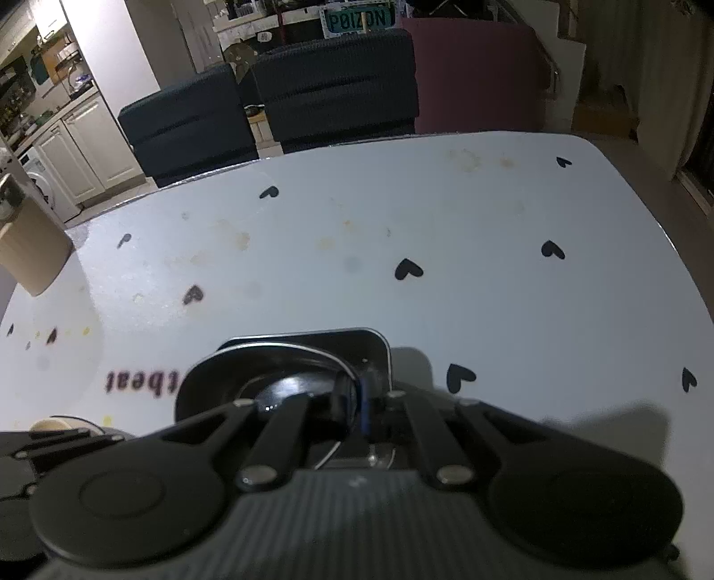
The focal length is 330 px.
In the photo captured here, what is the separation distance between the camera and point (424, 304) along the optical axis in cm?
29.5

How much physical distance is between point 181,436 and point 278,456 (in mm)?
27

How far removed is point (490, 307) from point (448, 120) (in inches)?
65.29

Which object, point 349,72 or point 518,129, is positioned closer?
point 349,72

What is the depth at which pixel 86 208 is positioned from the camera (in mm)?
2131

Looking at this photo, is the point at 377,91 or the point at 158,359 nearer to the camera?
the point at 158,359

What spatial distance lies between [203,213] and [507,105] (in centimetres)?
183.8

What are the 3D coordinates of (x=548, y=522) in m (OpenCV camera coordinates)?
(0.031, 0.035, 0.039)

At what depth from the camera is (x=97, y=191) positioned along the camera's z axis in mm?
2026

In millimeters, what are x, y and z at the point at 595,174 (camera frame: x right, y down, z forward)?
(345, -193, 371)

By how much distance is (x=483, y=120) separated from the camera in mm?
1577

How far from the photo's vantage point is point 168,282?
35.8cm

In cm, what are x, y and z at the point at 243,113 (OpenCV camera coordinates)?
(-29.9, -49.3, 71.1)

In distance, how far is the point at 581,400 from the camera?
0.23 metres

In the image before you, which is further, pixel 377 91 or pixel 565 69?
pixel 565 69

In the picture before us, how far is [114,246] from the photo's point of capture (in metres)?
0.43

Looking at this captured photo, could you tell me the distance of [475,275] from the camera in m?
0.30

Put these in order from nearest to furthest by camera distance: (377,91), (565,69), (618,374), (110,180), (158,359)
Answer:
(618,374)
(158,359)
(377,91)
(565,69)
(110,180)

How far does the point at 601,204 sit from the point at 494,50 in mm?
1539

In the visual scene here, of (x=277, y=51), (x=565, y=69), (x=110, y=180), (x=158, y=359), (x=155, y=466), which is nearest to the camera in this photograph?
(x=155, y=466)

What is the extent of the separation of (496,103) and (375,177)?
164.2cm

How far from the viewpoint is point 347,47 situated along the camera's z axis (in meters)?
0.59

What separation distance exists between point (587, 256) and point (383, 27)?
69.14 inches
